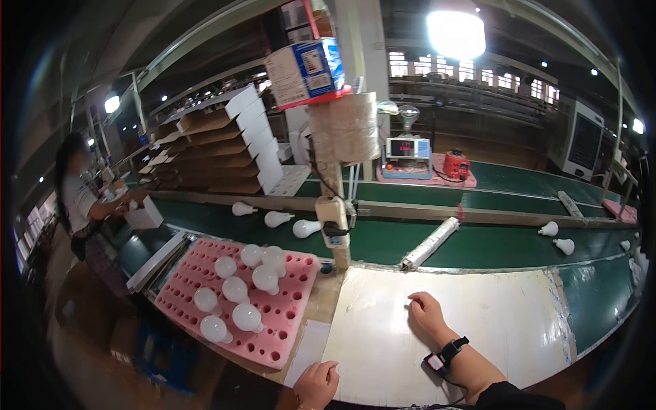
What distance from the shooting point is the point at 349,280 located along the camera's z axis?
576 millimetres

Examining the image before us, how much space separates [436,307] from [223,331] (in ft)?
1.663

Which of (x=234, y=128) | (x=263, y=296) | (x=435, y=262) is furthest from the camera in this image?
(x=234, y=128)

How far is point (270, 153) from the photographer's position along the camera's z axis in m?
0.944

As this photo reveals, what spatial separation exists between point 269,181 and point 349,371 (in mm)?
856

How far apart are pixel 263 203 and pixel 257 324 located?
0.644 metres

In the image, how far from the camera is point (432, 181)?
942mm

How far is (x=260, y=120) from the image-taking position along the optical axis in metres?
0.851

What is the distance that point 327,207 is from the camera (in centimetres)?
43.6

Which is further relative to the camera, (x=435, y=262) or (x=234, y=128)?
(x=234, y=128)

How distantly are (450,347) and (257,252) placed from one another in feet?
1.785

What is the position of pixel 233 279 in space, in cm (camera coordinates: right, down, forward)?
(-26.4, 19.0, 47.1)

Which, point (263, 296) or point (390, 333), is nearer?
point (390, 333)

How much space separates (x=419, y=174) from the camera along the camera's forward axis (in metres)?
0.961

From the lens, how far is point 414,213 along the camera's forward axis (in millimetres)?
752

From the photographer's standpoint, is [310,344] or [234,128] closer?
[310,344]

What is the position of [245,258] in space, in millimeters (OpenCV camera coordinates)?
(-256, 150, 548)

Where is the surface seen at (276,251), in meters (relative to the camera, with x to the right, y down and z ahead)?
(-0.163, 0.126, 0.550)

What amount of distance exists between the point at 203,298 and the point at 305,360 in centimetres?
29.7

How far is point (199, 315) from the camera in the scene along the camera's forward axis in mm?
457

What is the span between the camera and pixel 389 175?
3.179 ft

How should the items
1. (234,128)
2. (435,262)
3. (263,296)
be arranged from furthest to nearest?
(234,128) → (435,262) → (263,296)

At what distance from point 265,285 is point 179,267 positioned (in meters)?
0.449
